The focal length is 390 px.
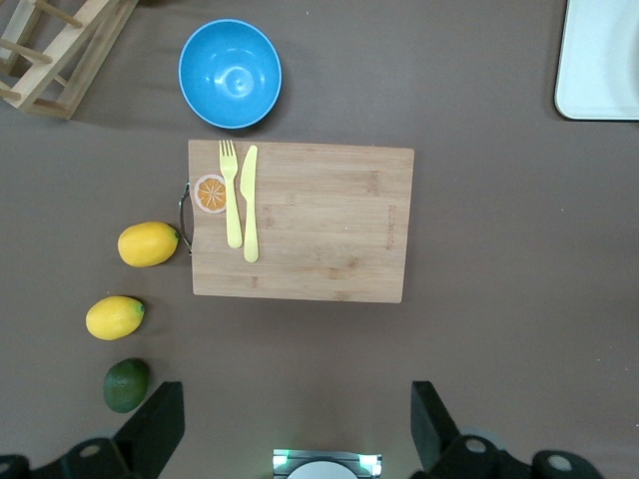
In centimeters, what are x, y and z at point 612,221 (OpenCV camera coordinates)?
(44.9, -3.5, 59.4)

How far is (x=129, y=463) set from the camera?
0.350 ft

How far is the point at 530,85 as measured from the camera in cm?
55.4

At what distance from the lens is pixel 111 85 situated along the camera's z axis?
55.5cm

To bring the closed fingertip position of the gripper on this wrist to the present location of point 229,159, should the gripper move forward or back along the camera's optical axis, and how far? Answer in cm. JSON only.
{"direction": "forward", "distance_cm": 39.7}

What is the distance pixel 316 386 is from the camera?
658 millimetres

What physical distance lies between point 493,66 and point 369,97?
0.181 metres

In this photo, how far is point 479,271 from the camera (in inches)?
24.14

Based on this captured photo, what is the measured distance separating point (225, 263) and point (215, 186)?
0.120 metres

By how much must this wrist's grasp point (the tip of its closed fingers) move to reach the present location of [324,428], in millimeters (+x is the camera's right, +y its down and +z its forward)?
(14, 262, 512)

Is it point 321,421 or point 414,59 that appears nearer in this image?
point 414,59

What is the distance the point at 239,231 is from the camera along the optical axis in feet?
1.917

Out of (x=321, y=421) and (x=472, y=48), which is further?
(x=321, y=421)

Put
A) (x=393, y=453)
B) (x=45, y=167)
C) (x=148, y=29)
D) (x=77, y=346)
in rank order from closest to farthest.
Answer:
(x=148, y=29), (x=45, y=167), (x=77, y=346), (x=393, y=453)

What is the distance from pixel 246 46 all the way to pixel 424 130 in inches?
10.92

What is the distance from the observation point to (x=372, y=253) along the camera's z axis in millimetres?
596

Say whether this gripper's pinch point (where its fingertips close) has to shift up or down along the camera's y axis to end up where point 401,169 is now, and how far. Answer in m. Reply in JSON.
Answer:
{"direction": "up", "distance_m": 0.172}

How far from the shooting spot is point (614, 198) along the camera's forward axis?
1.924 ft

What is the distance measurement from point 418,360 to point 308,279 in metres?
0.234

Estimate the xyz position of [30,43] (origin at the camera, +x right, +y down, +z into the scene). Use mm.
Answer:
(-412, -283, 543)

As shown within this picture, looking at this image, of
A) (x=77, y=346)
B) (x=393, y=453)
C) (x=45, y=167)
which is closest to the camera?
(x=45, y=167)

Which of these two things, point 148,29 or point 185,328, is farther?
point 185,328

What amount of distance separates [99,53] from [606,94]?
0.720 metres

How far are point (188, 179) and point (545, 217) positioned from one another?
55.0 centimetres

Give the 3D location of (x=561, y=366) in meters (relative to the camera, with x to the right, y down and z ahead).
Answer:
(0.404, 0.208, 0.649)

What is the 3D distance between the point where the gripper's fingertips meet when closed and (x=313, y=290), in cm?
44.6

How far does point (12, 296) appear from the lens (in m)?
0.624
